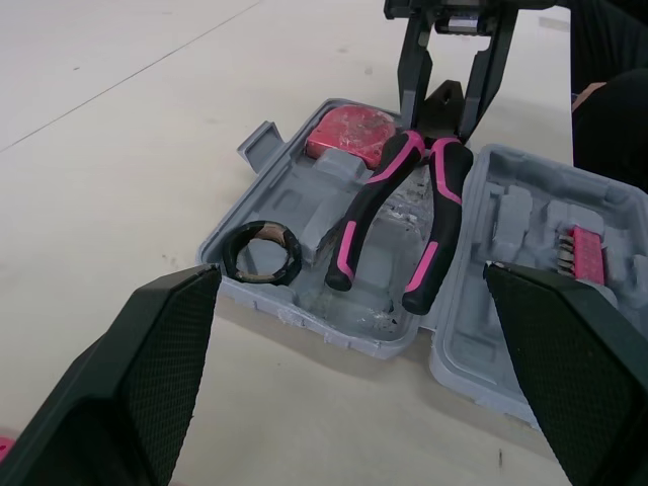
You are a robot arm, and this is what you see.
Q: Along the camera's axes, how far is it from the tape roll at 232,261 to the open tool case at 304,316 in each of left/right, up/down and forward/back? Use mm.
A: right: 40, down: 24 and back: 26
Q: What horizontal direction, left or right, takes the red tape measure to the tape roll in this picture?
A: left
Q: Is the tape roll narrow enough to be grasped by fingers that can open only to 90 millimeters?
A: Yes
